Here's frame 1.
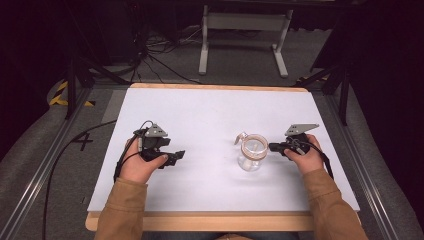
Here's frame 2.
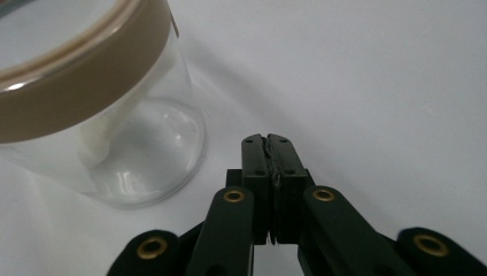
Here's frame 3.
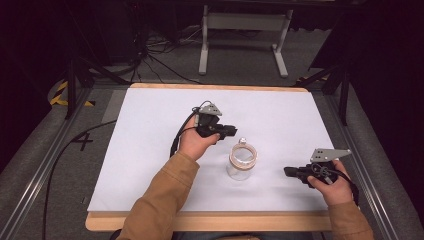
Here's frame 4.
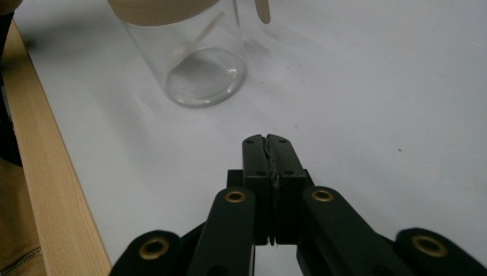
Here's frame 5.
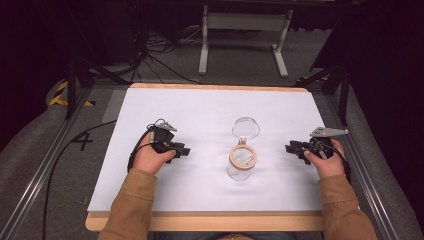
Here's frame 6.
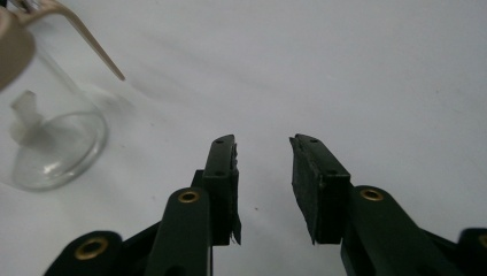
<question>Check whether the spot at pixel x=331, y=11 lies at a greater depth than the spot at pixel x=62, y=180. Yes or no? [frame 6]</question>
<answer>Yes.</answer>
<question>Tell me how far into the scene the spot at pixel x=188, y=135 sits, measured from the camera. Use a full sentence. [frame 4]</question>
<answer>The estimated depth of the spot at pixel x=188, y=135 from the camera is 192 mm.</answer>
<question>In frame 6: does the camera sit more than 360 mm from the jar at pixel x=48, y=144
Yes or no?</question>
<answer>No.</answer>
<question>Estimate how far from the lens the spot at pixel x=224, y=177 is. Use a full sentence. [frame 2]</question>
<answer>The camera is separated from the spot at pixel x=224, y=177 by 138 mm.</answer>
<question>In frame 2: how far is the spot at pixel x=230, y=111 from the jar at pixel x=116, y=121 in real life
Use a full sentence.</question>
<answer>The straight-line distance between the jar at pixel x=116, y=121 and the spot at pixel x=230, y=111 is 71 mm.</answer>
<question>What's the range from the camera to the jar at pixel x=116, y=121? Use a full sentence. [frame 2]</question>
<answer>Looking through the camera, the jar at pixel x=116, y=121 is about 155 mm away.</answer>
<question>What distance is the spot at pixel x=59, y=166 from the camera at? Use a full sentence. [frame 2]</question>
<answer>The spot at pixel x=59, y=166 lies at roughly 145 mm from the camera.</answer>
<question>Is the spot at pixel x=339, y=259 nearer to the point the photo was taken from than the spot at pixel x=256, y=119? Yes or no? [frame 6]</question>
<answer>Yes.</answer>
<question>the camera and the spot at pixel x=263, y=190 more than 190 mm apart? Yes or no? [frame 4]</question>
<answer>No.</answer>
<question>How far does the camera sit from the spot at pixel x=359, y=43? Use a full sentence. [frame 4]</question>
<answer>The range from the camera to the spot at pixel x=359, y=43 is 219 mm.</answer>
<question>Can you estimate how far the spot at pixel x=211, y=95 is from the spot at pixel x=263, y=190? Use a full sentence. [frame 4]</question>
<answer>Taking depth into account, the spot at pixel x=263, y=190 and the spot at pixel x=211, y=95 are 144 mm apart.</answer>
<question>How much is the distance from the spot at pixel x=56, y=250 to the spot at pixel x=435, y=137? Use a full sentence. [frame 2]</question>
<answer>Going straight from the spot at pixel x=56, y=250 to the spot at pixel x=435, y=137 covers 213 mm.</answer>
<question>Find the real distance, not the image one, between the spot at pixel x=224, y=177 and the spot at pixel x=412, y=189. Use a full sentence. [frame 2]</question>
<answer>The vector from the spot at pixel x=224, y=177 to the spot at pixel x=412, y=189 has a length of 100 mm.</answer>
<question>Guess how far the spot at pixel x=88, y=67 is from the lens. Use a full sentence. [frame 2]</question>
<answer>The depth of the spot at pixel x=88, y=67 is 68 mm.</answer>
